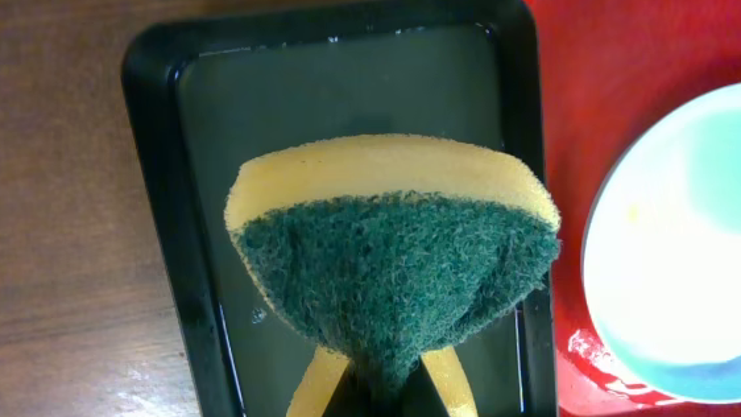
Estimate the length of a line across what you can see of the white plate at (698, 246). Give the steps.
Actual size ≈ 18.4 cm
Edge pixels: (696, 98), (696, 399)
Apparent size = 399 - 98 = 301 px
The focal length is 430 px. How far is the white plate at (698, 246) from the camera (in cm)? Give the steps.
Depth = focal length × actual size / apparent size = 430 × 18.4 / 301 = 26.3 cm
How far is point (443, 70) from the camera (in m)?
0.232
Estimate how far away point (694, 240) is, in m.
0.257
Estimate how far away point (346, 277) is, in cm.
7.1
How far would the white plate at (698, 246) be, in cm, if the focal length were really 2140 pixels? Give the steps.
Depth = focal length × actual size / apparent size = 2140 × 18.4 / 301 = 130.8 cm
